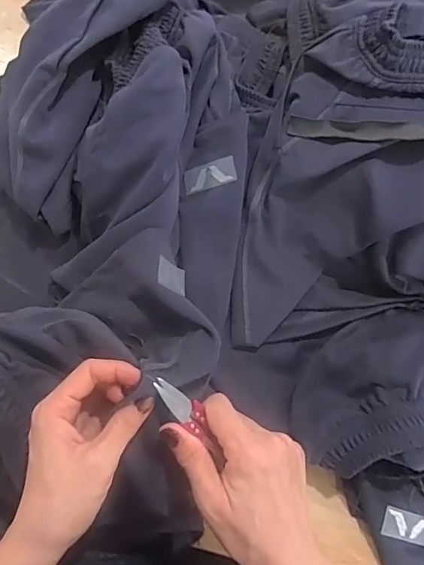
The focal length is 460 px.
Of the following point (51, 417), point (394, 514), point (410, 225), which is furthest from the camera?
point (394, 514)

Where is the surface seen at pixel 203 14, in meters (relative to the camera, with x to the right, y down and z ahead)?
(-0.009, -0.292, 0.480)

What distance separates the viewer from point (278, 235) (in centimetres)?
47.7

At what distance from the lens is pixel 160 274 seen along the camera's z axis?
407mm

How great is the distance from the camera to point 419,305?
0.467 meters

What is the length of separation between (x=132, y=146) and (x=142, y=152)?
1.0 centimetres

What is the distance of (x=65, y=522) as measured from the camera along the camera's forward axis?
287 mm

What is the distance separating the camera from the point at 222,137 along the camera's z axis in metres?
0.457

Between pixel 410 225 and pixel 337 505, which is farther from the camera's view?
pixel 337 505

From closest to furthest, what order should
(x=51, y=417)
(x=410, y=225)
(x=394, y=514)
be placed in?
(x=51, y=417) < (x=410, y=225) < (x=394, y=514)

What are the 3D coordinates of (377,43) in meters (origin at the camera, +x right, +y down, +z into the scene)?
(0.151, -0.219, 0.415)

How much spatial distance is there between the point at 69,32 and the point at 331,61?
0.850 ft

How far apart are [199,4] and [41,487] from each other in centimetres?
62.2

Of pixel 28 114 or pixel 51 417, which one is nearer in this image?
pixel 51 417

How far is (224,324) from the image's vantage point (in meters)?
0.481

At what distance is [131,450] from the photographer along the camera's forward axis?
33.6 centimetres

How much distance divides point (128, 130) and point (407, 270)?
0.287m

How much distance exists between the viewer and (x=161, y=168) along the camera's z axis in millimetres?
421

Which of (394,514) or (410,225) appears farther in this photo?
(394,514)

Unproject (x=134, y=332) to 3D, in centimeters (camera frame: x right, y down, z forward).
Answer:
(-7.2, 4.5, 43.1)

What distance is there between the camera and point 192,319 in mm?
396

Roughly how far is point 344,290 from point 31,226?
0.341 metres

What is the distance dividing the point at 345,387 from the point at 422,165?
0.702ft
